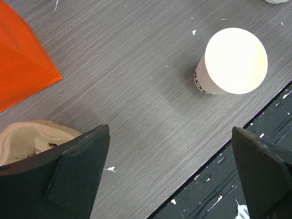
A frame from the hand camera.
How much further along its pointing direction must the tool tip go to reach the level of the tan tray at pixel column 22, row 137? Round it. around 0.06 meters
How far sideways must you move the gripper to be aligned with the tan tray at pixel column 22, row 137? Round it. 0.19 meters left
